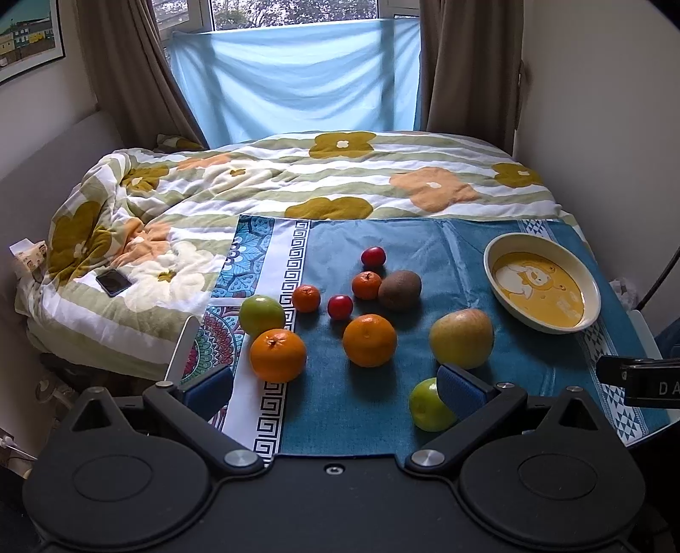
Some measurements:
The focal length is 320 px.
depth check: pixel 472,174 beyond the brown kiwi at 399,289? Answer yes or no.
yes
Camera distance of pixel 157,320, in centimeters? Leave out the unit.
64.8
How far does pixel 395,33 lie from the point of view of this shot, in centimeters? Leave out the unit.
116.6
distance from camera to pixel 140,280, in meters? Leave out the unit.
0.748
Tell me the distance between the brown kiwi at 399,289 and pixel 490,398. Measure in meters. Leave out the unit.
0.291
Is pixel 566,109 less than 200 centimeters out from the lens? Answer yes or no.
yes
